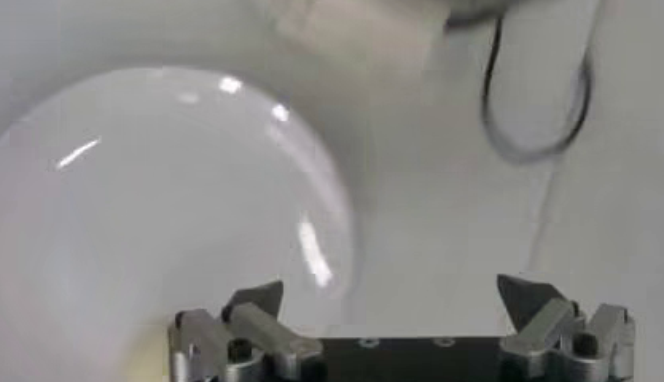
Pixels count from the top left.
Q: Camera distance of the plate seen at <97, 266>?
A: 0.446 metres
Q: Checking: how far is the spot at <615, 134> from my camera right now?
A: 0.586 metres
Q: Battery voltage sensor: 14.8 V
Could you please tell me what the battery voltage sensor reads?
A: The battery voltage sensor reads 14.8 V.
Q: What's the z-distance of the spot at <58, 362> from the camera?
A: 0.440 metres
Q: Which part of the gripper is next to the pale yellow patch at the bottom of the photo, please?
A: The gripper's left jaw is next to the pale yellow patch.
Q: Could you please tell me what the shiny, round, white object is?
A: It looks like a white plate or shallow dish with a glossy surface.
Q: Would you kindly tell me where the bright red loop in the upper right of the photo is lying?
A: The loop in the upper right is actually dark grey or black rather than red, and it appears against the pale surface.
